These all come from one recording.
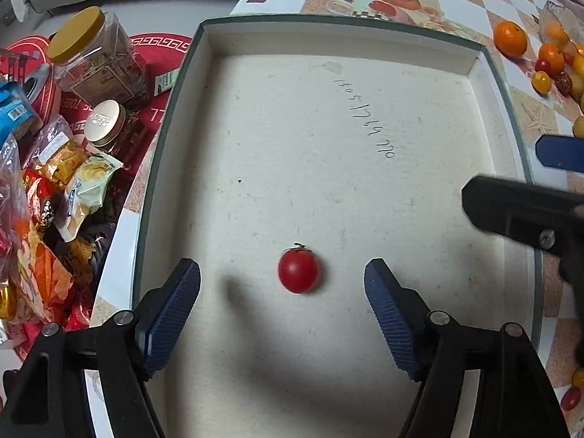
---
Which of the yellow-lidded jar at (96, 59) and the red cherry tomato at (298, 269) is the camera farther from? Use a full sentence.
Depth comparison of the yellow-lidded jar at (96, 59) and the red cherry tomato at (298, 269): the farther is the yellow-lidded jar.
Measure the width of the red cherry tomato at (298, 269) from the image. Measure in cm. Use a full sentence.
Measured across, the red cherry tomato at (298, 269) comes to 2.3 centimeters.
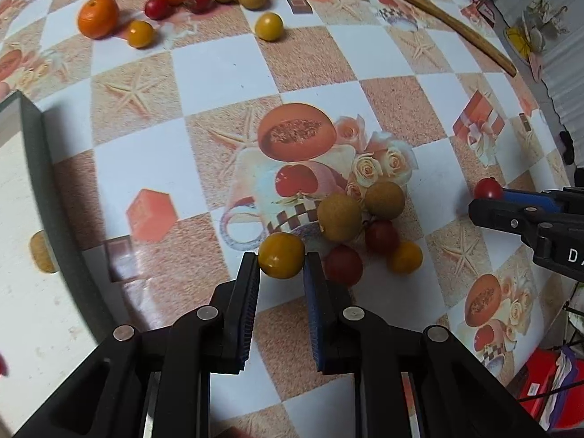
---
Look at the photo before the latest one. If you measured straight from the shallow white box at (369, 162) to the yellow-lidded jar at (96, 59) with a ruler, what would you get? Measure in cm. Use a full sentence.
The shallow white box at (369, 162) and the yellow-lidded jar at (96, 59) sit about 38.9 centimeters from each other.
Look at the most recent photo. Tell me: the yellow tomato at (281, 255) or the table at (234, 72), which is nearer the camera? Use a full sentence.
Of the yellow tomato at (281, 255) and the table at (234, 72), the camera is closer to the yellow tomato.
